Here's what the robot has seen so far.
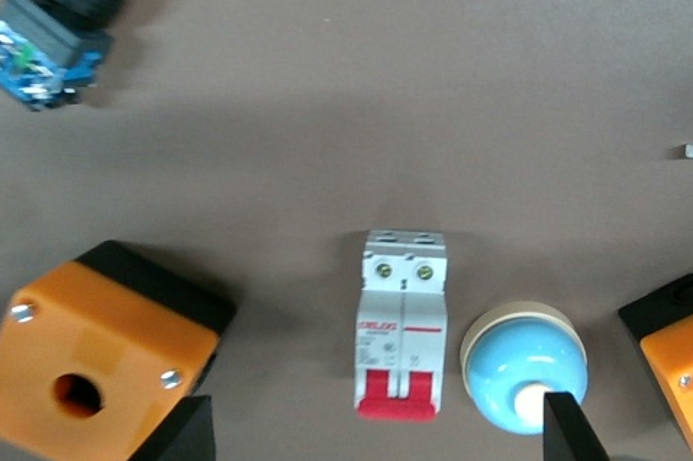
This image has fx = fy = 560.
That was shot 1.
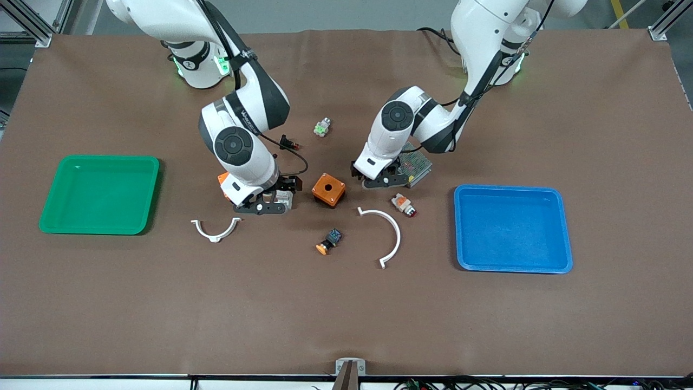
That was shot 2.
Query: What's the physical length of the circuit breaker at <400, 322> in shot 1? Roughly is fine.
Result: 8 cm
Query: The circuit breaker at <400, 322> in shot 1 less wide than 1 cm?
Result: no
